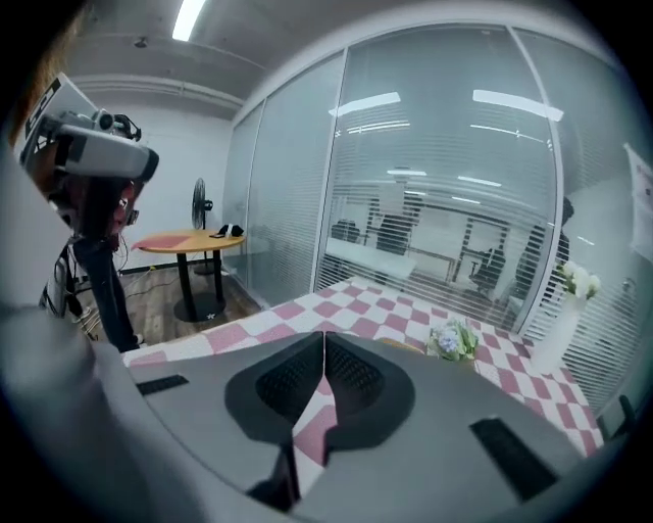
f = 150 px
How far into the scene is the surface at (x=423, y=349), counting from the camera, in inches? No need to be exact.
~12 inches
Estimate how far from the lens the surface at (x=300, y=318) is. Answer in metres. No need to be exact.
~0.39 metres
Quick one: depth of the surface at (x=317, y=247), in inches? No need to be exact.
~36 inches
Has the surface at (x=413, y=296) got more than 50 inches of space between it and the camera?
no
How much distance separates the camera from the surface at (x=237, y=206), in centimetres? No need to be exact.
~172 centimetres
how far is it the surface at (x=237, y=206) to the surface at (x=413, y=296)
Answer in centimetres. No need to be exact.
~204 centimetres
